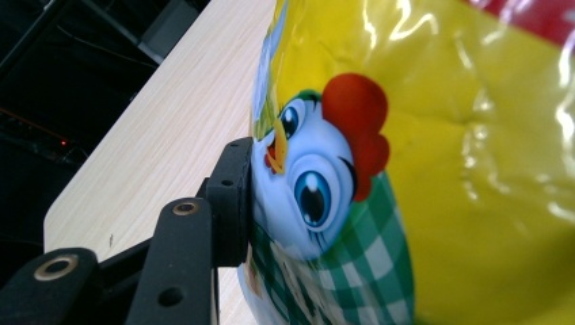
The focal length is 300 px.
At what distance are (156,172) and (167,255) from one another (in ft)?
0.962

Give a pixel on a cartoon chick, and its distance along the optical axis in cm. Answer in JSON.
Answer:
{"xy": [319, 183], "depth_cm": 6.6}

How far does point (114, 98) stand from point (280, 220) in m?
1.761

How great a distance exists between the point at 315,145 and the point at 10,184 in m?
1.719

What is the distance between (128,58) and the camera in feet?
5.491

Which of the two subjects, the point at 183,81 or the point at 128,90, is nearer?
the point at 183,81

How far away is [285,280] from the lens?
8.0 centimetres

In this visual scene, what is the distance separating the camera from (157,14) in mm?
1775

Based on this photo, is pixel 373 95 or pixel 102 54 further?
pixel 102 54

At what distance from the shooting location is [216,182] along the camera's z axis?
8.7 cm

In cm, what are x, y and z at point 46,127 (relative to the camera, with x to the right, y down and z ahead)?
(-128.3, -18.7, 155.6)

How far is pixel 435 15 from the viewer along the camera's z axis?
0.155 ft

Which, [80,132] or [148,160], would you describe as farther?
[80,132]

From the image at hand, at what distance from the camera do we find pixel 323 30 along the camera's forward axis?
0.063 metres

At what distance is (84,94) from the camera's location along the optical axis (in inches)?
58.52

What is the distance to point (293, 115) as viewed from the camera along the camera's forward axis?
7.1 cm

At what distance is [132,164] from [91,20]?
5.217ft

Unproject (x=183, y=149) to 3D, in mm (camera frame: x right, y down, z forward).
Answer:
(-112, -14, 318)
